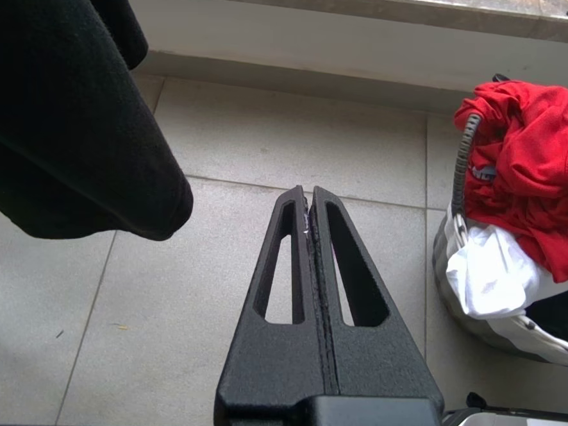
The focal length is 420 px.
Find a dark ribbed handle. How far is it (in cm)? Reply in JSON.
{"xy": [462, 161], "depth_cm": 45.0}
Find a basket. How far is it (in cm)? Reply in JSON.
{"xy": [513, 335], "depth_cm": 48.7}
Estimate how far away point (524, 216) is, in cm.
43.9
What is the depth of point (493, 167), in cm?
46.7
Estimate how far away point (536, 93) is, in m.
0.439
